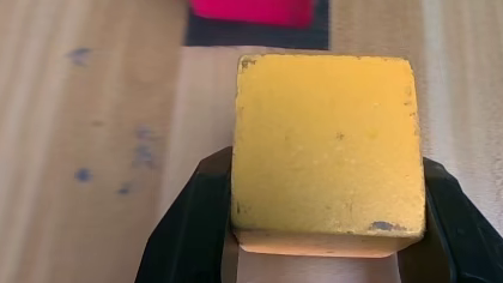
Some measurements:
How much jaw opening does the matte yellow block require? In centimetres, please. A rough figure will do. -> 4
Find the distance between the matte yellow block and the camera. In centimetres, please. A rough figure will do. -> 9
